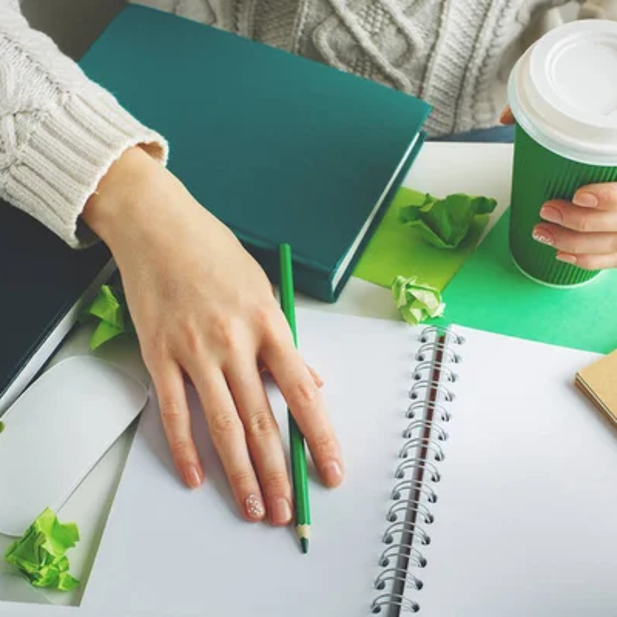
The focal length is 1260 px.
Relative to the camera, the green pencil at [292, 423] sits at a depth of 62cm.
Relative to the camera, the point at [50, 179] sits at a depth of 66cm.
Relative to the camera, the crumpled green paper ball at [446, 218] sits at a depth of 68cm.
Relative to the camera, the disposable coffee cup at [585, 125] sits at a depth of 58cm.
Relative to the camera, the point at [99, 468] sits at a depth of 62cm.
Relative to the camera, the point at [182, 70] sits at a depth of 72cm.
